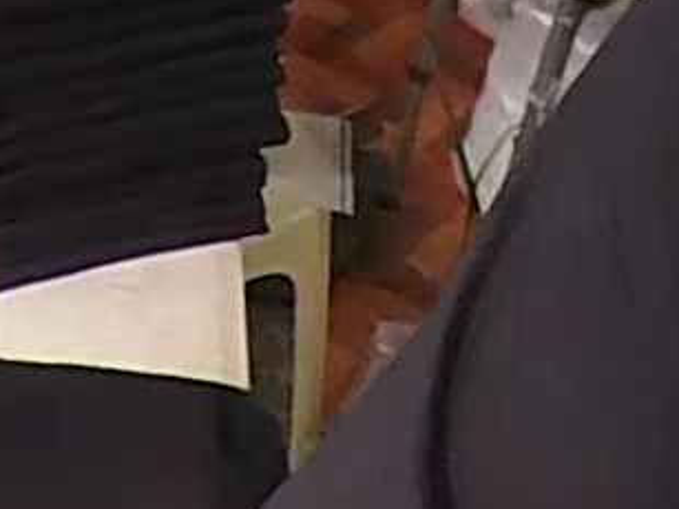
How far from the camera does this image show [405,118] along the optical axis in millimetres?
2304

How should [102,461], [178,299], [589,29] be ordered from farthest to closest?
1. [589,29]
2. [178,299]
3. [102,461]

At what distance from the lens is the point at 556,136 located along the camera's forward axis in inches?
12.23

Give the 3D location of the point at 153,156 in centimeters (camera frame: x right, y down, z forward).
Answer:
(-11.3, -6.0, 75.9)

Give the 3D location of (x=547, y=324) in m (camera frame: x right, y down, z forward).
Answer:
(0.046, 0.015, 0.297)

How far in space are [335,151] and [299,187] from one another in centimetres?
7.5

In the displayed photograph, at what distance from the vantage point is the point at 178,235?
2.691ft

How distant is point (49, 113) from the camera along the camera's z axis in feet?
2.295

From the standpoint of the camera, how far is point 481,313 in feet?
1.016

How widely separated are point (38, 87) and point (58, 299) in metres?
0.156

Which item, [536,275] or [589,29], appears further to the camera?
[589,29]

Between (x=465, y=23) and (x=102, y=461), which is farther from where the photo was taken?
(x=465, y=23)

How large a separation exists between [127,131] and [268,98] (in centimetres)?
9.2

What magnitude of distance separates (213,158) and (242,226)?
6.8 centimetres

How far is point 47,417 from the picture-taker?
68.1 centimetres

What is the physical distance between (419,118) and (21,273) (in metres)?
1.537

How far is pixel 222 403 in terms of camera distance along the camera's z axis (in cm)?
72.2

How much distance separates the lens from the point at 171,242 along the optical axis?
2.694 ft

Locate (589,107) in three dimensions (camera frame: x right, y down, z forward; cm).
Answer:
(5.7, -3.5, 30.2)

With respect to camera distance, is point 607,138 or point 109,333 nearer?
point 607,138

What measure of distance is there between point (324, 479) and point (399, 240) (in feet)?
5.646

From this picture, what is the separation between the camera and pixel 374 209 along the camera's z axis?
2.038 metres

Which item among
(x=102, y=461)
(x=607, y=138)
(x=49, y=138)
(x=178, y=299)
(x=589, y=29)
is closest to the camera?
(x=607, y=138)
